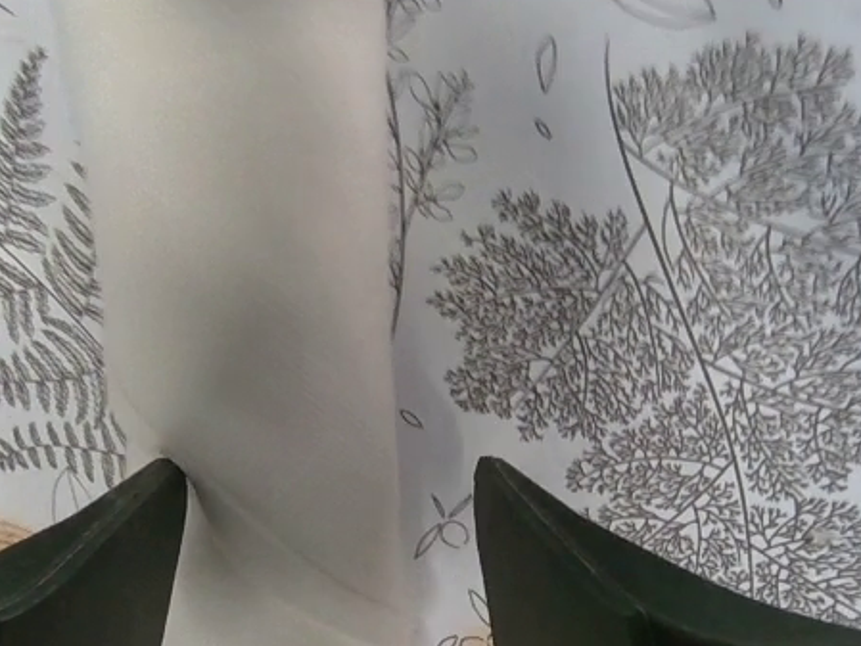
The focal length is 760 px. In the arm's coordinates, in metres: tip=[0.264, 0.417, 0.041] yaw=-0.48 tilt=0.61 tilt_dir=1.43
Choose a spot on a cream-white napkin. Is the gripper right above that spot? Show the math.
Cream-white napkin: at (225, 33)
Where the gripper would land: (327, 475)
Error right in the picture ~ -0.016 m
Error up in the picture ~ 0.081 m
Picture right, in the arm's axes = (cos(yaw), sin(yaw)) = (cos(-0.48), sin(-0.48)) = (0.887, -0.462)
Picture up, in the arm's axes = (-sin(yaw), cos(yaw)) = (0.462, 0.887)
Move = error right * picture right + error up * picture up = -0.016 * (0.887, -0.462) + 0.081 * (0.462, 0.887) = (0.023, 0.079) m
Goal = tip + move = (0.264, 0.417) + (0.023, 0.079) = (0.287, 0.496) m
Distance to move = sqrt(0.023**2 + 0.079**2) = 0.082 m
Lined up (within 0.02 m)? 0.082 >= 0.02, so no
